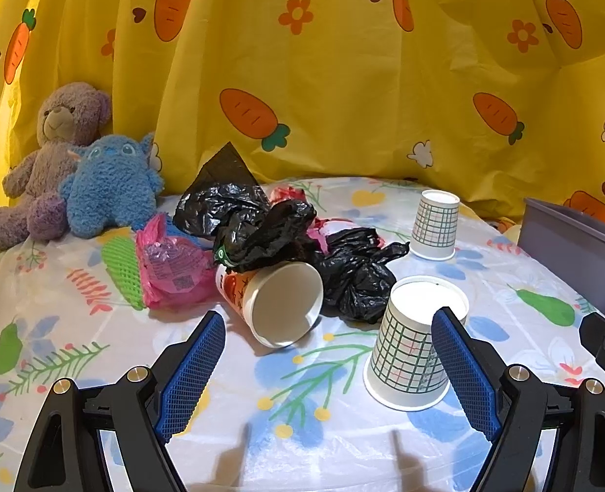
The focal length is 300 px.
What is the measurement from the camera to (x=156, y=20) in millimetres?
388

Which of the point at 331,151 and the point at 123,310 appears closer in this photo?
the point at 123,310

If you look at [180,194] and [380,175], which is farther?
[380,175]

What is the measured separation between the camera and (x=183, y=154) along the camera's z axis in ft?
1.56

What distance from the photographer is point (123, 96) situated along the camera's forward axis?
0.45m

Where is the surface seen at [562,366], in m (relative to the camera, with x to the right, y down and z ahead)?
(0.232, 0.115, 0.176)

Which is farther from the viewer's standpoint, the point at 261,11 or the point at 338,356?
the point at 261,11

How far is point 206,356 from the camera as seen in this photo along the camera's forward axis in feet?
0.32

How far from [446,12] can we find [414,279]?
647 millimetres

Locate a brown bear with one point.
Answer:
(59, 134)

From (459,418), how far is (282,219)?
0.18 meters

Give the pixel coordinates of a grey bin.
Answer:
(587,256)

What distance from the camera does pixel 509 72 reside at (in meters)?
0.48

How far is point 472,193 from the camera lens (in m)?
0.62

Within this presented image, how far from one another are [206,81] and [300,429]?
51.1 centimetres

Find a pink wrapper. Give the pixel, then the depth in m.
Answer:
(171, 268), 0.226 m

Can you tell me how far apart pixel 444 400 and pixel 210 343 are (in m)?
0.17

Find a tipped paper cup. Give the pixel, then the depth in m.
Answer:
[278,301], 0.221 m

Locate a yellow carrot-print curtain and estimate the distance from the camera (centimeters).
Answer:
(381, 46), 41.2 centimeters

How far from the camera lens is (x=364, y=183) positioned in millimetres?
570

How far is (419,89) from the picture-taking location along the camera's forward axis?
0.46 meters

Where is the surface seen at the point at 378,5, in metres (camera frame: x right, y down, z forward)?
(0.119, -0.404, 0.369)
